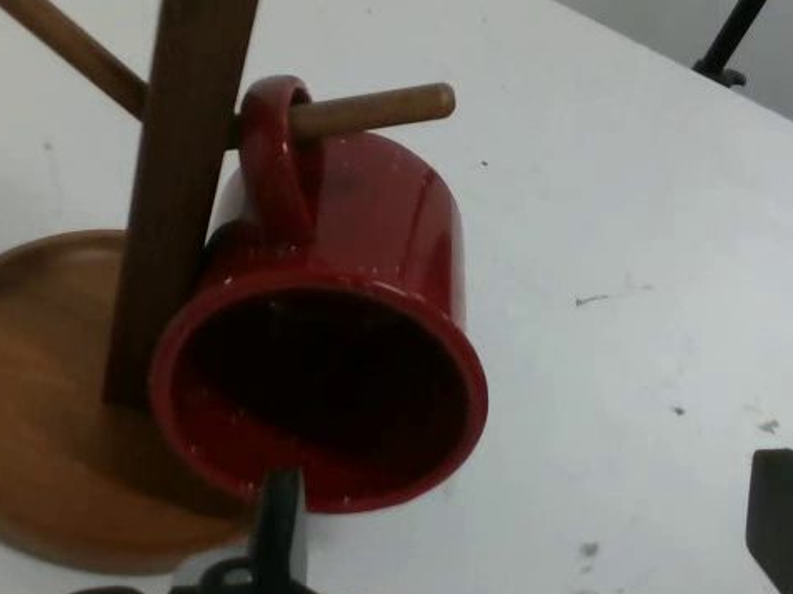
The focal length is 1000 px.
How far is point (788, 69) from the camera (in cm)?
102.4
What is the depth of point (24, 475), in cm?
33.4
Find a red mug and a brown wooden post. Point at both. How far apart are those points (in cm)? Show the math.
Red mug: pixel (315, 355), depth ≈ 36.9 cm
Brown wooden post: pixel (209, 7), depth ≈ 24.0 cm
Gap across the image ≈ 8.3 cm
Depth gap = 36.9 - 24.0 = 12.9 cm
Distance = √(gap across the image² + depth gap²) = √(8.3² + 12.9²) = 15.3 cm
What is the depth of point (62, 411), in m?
0.352
